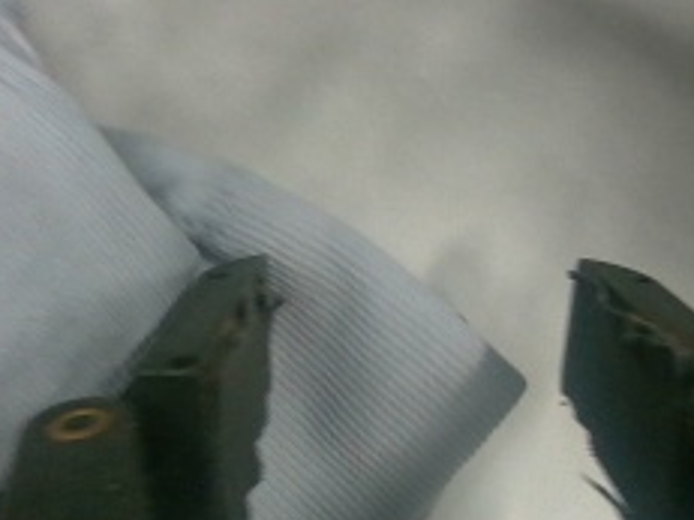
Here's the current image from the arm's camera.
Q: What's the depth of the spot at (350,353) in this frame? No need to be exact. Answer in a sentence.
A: The spot at (350,353) appears at a camera distance of 10 centimetres.
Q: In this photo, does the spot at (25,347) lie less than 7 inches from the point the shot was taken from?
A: Yes.
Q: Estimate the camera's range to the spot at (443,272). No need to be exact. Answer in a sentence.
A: From where the picture was taken, the spot at (443,272) is about 15 centimetres away.
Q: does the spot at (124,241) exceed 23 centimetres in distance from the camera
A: No.
